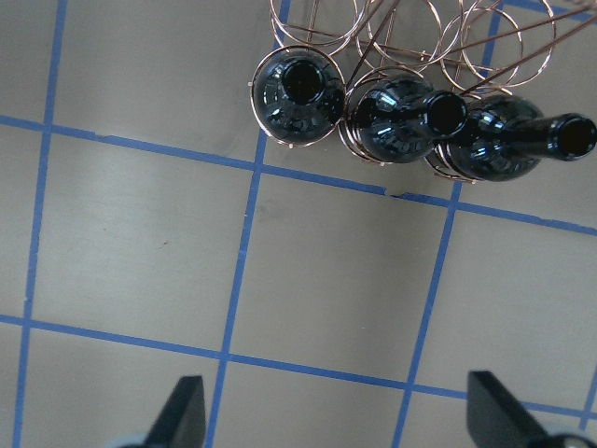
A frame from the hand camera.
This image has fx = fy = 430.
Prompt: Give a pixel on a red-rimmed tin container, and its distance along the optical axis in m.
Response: can't see any red-rimmed tin container

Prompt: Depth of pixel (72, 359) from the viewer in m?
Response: 0.531 m

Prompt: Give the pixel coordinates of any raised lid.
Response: not in view

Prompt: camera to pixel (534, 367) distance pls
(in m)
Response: 0.545 m

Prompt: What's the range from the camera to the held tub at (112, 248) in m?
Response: held tub not visible

